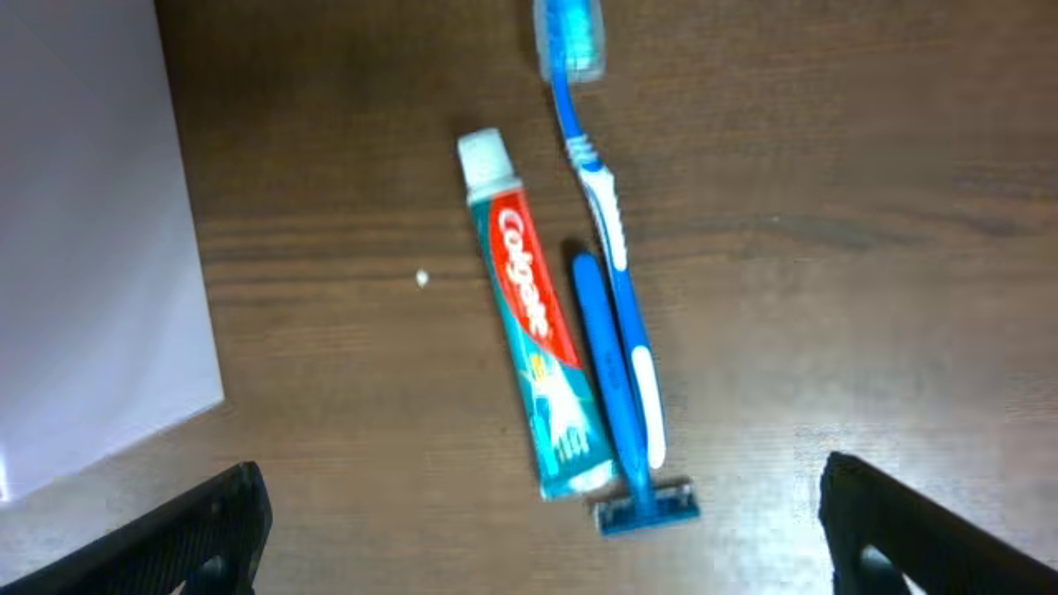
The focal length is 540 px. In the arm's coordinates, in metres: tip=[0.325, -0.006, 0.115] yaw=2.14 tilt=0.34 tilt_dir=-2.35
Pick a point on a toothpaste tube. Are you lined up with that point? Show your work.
Toothpaste tube: at (529, 333)
Going straight down, the gripper lands at: (548, 358)
Gap right in the picture: about -0.007 m
Gap up in the picture: about 0.011 m
Picture right, in the arm's axes = (cos(yaw), sin(yaw)) = (cos(2.14), sin(2.14)) = (-0.539, 0.842)
Picture up, in the arm's axes = (-sin(yaw), cos(yaw)) = (-0.842, -0.539)
Move = gap right * picture right + gap up * picture up = -0.007 * (-0.539, 0.842) + 0.011 * (-0.842, -0.539) = (-0.005, -0.012) m
Target = tip + move = (0.325, -0.006) + (-0.005, -0.012) = (0.320, -0.018) m
Distance to move = sqrt((-0.005)^2 + (-0.012)^2) = 0.013 m
Lined up (within 0.02 m)? 0.013 < 0.02, so yes
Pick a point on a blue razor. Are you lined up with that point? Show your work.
Blue razor: at (620, 432)
Going straight down, the gripper lands at: (548, 358)
Gap right in the picture: about 0.028 m
Gap up in the picture: about -0.029 m
Picture right, in the arm's axes = (cos(yaw), sin(yaw)) = (cos(2.14), sin(2.14)) = (-0.539, 0.842)
Picture up, in the arm's axes = (-sin(yaw), cos(yaw)) = (-0.842, -0.539)
Move = gap right * picture right + gap up * picture up = 0.028 * (-0.539, 0.842) + (-0.029) * (-0.842, -0.539) = (0.009, 0.039) m
Target = tip + move = (0.325, -0.006) + (0.009, 0.039) = (0.334, 0.033) m
Distance to move = sqrt(0.009^2 + 0.039^2) = 0.040 m
Lined up (within 0.02 m)? 0.040 >= 0.02, so no
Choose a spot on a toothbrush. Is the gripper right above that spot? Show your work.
Toothbrush: at (604, 217)
Going straight down, the gripper lands at: (548, 358)
Gap right in the picture: about 0.020 m
Gap up in the picture: about 0.054 m
Picture right, in the arm's axes = (cos(yaw), sin(yaw)) = (cos(2.14), sin(2.14)) = (-0.539, 0.842)
Picture up, in the arm's axes = (-sin(yaw), cos(yaw)) = (-0.842, -0.539)
Move = gap right * picture right + gap up * picture up = 0.020 * (-0.539, 0.842) + 0.054 * (-0.842, -0.539) = (-0.056, -0.012) m
Target = tip + move = (0.325, -0.006) + (-0.056, -0.012) = (0.269, -0.018) m
Distance to move = sqrt((-0.056)^2 + (-0.012)^2) = 0.057 m
Lined up (within 0.02 m)? 0.057 >= 0.02, so no
